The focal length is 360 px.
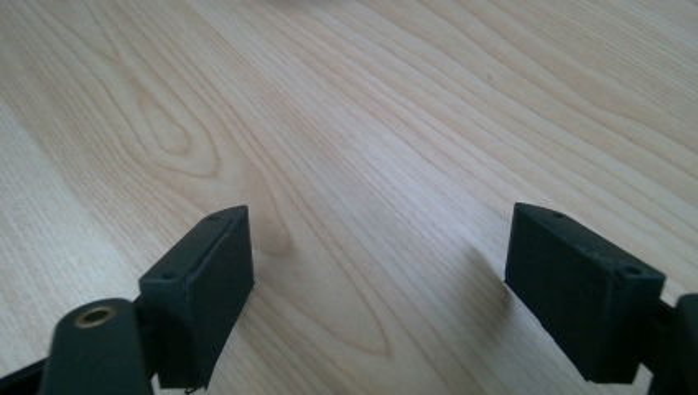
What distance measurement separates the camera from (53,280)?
0.332ft

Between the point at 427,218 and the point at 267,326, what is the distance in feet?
0.189

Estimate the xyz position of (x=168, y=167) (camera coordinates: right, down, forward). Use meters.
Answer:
(-0.059, -0.010, 0.118)

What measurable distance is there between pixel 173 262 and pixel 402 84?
10.6cm

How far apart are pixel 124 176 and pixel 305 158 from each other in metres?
0.059

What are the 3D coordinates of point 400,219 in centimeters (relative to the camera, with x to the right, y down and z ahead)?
(1.7, 0.7, 11.3)

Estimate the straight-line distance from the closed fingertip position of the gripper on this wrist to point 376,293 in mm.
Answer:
23

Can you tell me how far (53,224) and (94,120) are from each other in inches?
1.53

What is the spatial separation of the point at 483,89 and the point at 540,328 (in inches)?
3.43

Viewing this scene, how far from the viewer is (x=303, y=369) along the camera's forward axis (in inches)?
3.70

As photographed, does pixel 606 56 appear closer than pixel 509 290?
No

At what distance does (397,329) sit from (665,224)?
96 mm

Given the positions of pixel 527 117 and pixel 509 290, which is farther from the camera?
pixel 527 117

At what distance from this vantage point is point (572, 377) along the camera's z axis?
3.75 inches

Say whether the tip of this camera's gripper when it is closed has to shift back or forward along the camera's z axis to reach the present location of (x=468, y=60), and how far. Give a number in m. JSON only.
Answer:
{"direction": "forward", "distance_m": 0.032}

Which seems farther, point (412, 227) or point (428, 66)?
point (428, 66)

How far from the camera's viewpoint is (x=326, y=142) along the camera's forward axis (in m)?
0.124

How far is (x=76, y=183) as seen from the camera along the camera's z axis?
114mm

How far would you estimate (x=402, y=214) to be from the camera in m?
0.114

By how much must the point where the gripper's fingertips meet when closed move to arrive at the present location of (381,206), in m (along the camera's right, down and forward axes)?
(0.002, -0.004, 0.002)

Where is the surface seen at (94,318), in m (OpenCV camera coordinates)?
(-0.041, 0.020, 0.057)

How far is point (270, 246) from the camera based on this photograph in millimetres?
108

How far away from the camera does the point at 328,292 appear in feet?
0.337

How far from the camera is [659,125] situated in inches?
5.26

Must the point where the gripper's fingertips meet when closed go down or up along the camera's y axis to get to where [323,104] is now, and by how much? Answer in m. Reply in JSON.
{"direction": "up", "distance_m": 0.041}
